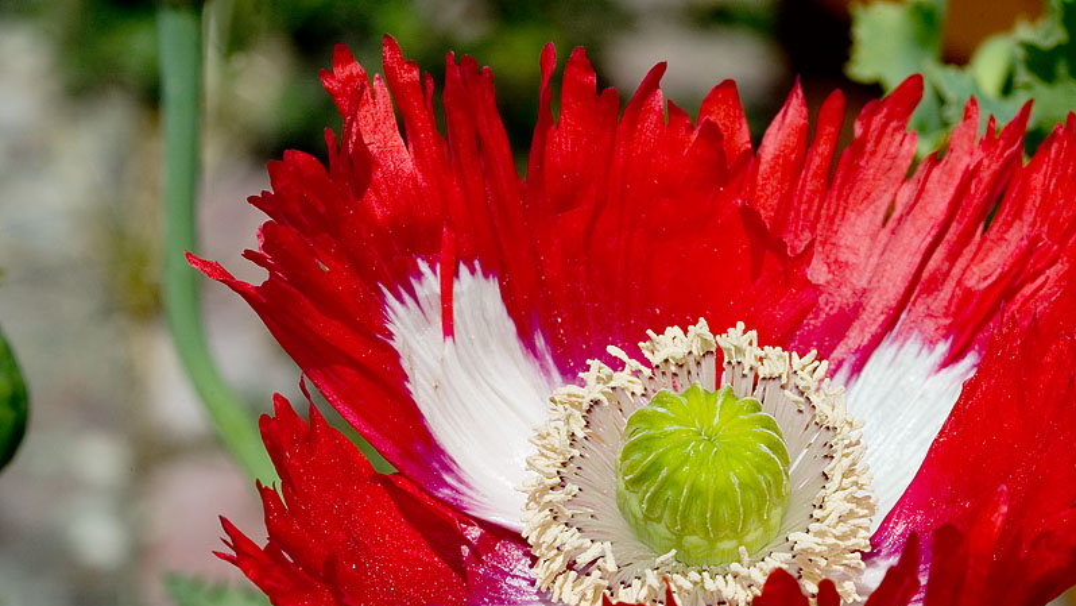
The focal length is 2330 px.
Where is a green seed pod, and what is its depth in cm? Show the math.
Position in the image: (703, 475)
Opposite edges: (653, 396), (751, 554)
Size in the image = √((751 − 653)² + (554 − 396)²) = 186 px
Physical size ≈ 1.9 cm
Distance from the camera = focal length × physical size ÷ size in the image = 2330 × 1.9 ÷ 186 = 23.8 cm
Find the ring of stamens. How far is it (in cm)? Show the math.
Position in the image: (589, 478)
Opposite edges: (526, 504), (860, 456)
Size in the image = √((860 − 526)² + (504 − 456)²) = 337 px
Physical size ≈ 3.5 cm
Distance from the camera = focal length × physical size ÷ size in the image = 2330 × 3.5 ÷ 337 = 24.2 cm
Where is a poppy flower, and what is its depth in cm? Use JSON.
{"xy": [696, 420], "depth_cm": 23.6}
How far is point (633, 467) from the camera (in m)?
0.237
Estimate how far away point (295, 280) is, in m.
0.223
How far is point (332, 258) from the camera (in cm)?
22.6
